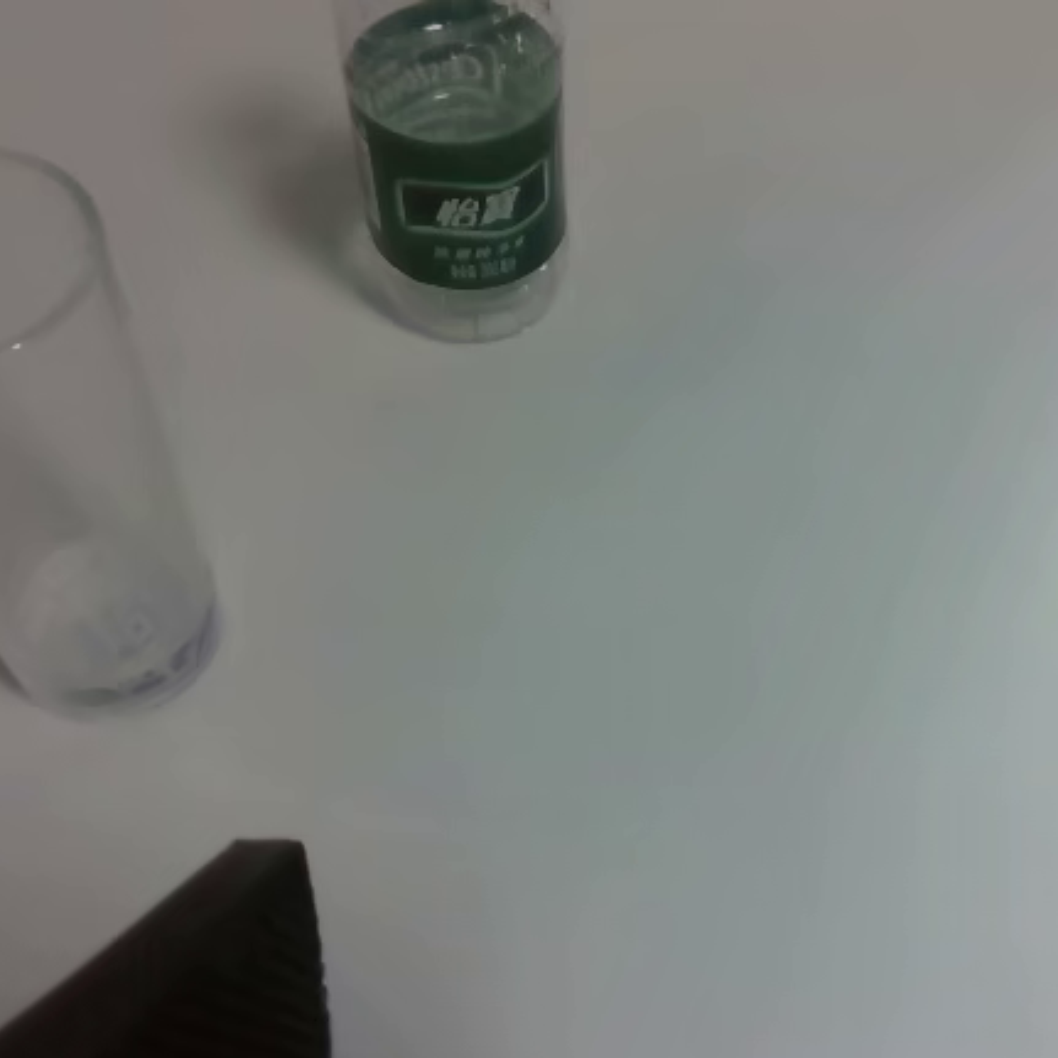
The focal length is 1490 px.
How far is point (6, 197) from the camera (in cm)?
31.3
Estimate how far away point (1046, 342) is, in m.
0.48
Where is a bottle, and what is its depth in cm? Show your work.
Pixel: (455, 79)
Opposite edges: (361, 172), (560, 166)
Apparent size = √((560 − 361)² + (172 − 166)²) = 199 px
Physical size ≈ 5.4 cm
Distance from the camera = focal length × physical size / apparent size = 1490 × 5.4 / 199 = 40.4 cm
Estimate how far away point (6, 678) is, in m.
0.39
